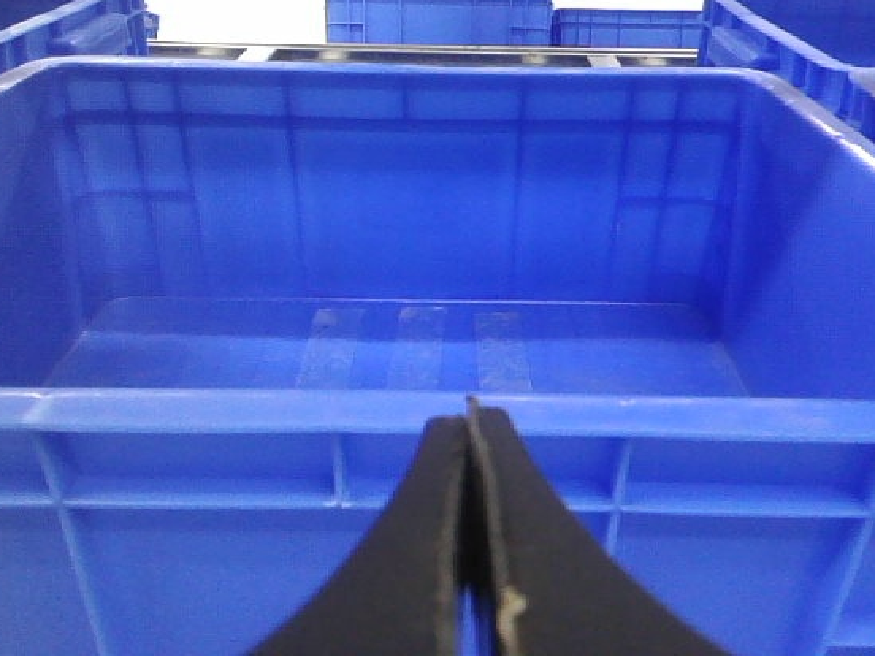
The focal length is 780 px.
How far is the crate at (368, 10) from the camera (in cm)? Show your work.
Physical span: about 42.3 cm
Edges: (326, 10), (550, 13)
Span in pixels = sqrt((550 - 326)^2 + (13 - 10)^2) = 224 px
Depth = focal length * physical span / span in pixels = 780 * 42.3 / 224 = 147.3 cm
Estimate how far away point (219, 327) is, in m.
0.49
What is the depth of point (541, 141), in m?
0.47
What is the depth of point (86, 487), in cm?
19.3
